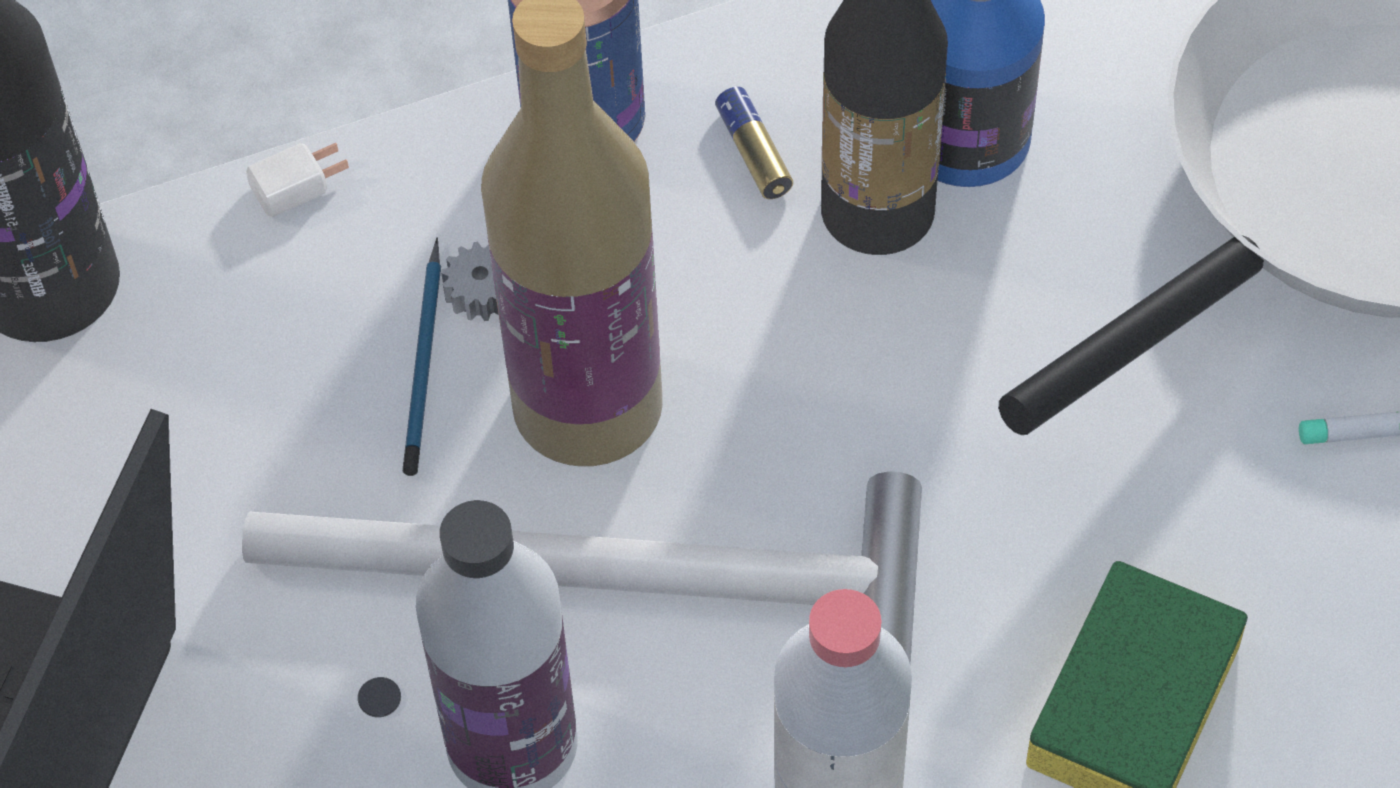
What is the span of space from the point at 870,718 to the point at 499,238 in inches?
10.79

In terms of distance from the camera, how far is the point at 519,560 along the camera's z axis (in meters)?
1.25

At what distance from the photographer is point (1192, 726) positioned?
135.8cm

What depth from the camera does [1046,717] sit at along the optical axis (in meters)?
1.36

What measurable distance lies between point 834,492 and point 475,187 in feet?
0.87

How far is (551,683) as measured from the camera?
1.31 meters

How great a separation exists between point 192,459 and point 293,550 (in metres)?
0.09

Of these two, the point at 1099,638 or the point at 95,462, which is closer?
the point at 1099,638

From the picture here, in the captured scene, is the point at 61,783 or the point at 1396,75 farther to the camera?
the point at 1396,75

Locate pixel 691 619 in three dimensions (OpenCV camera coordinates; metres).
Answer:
(-0.004, 0.108, 1.429)

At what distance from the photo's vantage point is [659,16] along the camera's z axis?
2.70 metres

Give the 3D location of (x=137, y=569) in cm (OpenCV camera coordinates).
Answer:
(-24.3, 7.6, 128.4)

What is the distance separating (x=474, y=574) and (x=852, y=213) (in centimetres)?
37.4

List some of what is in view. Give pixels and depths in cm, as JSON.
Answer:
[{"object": "bottle", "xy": [841, 699], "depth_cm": 125.3}]

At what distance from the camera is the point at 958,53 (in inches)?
58.24

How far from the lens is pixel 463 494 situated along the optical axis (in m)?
1.47

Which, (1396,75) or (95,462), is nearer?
(95,462)

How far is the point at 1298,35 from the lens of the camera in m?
1.61
